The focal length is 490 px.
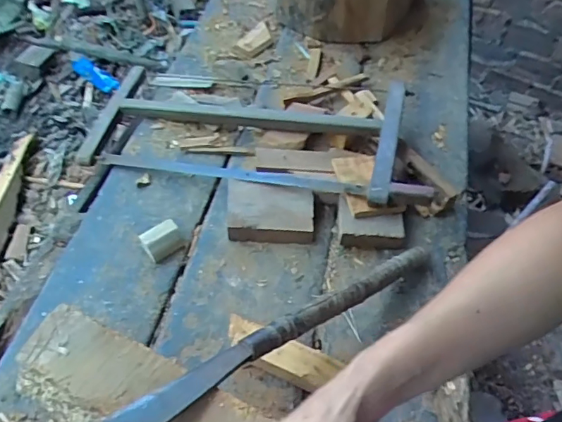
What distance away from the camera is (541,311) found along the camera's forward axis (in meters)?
0.35

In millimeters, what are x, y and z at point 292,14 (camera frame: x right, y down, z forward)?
(27, -465, 1161)

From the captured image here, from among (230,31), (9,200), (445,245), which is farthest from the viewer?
(9,200)

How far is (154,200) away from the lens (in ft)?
2.81

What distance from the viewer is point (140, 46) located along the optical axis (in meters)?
1.83

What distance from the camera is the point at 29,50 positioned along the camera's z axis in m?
1.80

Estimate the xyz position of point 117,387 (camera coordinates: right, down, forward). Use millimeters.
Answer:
(-168, 181, 504)

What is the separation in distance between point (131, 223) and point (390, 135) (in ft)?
1.58

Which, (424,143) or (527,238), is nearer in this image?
(527,238)

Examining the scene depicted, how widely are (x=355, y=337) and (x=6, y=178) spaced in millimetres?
1235

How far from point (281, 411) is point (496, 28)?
1.82 meters

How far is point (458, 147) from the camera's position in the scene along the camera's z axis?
100.8 centimetres

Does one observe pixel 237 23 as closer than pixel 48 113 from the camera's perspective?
Yes

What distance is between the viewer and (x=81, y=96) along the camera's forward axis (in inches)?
67.85

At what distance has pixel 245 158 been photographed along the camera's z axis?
92.4 cm

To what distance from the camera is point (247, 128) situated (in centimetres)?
95.6

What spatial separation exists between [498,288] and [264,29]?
1001 millimetres

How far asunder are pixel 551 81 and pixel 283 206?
5.480 ft

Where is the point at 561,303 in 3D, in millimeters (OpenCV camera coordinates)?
(201, 67, 352)

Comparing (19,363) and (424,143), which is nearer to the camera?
(19,363)

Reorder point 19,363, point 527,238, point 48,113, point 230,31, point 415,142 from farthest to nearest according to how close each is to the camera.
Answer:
point 48,113 → point 230,31 → point 415,142 → point 19,363 → point 527,238

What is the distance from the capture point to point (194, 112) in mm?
961

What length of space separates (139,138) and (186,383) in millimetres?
568
